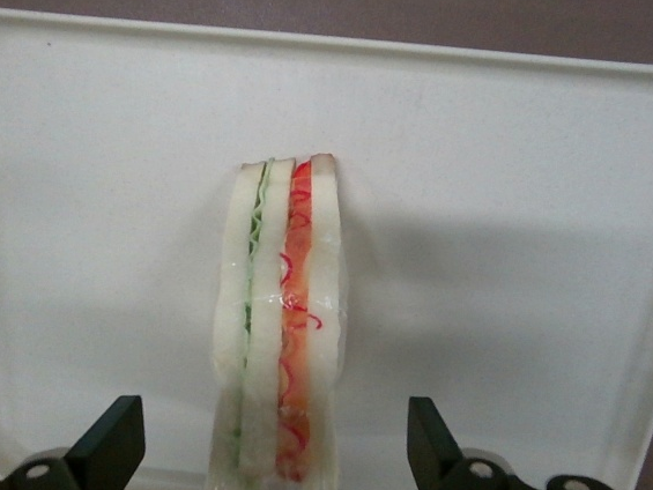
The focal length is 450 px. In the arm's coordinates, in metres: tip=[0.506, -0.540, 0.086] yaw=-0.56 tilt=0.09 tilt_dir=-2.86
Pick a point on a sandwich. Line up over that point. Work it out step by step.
Sandwich: pixel (280, 321)
Spot straight below the gripper: (279, 402)
Gap right in the picture ≈ 0.000 m
Gap up in the picture ≈ 0.027 m
Picture right, in the arm's axes = (cos(yaw), sin(yaw)) = (cos(-0.56), sin(-0.56)) = (0.847, -0.531)
Picture up, in the arm's axes = (-sin(yaw), cos(yaw)) = (0.531, 0.847)
Move = gap right · picture right + gap up · picture up = 0.000 · (0.847, -0.531) + 0.027 · (0.531, 0.847) = (0.014, 0.023) m
Target = tip + move = (0.506, -0.540) + (0.014, 0.023) = (0.520, -0.517) m
Distance to move = √(0.014² + 0.023²) = 0.027 m
Already lined up (within 0.02 m)? 0.027 ≥ 0.02, so no
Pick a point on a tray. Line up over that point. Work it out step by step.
Tray: pixel (78, 150)
Spot straight below the gripper: (279, 402)
Gap right in the picture ≈ -0.110 m
Gap up in the picture ≈ 0.091 m
Picture right, in the arm's axes = (cos(yaw), sin(yaw)) = (cos(-0.56), sin(-0.56)) = (0.847, -0.531)
Picture up, in the arm's axes = (-sin(yaw), cos(yaw)) = (0.531, 0.847)
Move = gap right · picture right + gap up · picture up = -0.110 · (0.847, -0.531) + 0.091 · (0.531, 0.847) = (-0.045, 0.135) m
Target = tip + move = (0.506, -0.540) + (-0.045, 0.135) = (0.461, -0.405) m
Distance to move = √((-0.045)² + 0.135²) = 0.142 m
Already lined up (within 0.02 m)? 0.142 ≥ 0.02, so no
